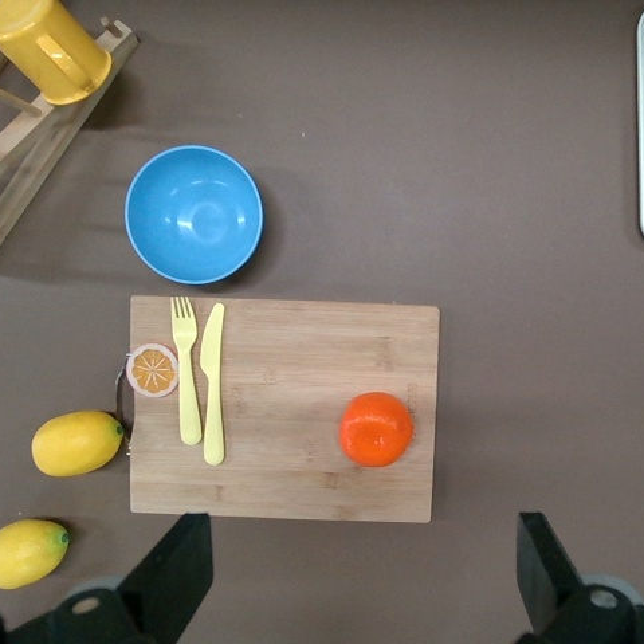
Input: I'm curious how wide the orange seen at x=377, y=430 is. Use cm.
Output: 7.0 centimetres
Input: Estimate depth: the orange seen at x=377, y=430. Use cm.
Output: 50.0 centimetres
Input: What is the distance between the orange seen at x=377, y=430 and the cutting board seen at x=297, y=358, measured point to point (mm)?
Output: 124 millimetres
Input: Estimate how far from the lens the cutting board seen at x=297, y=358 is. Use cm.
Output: 55.7 centimetres
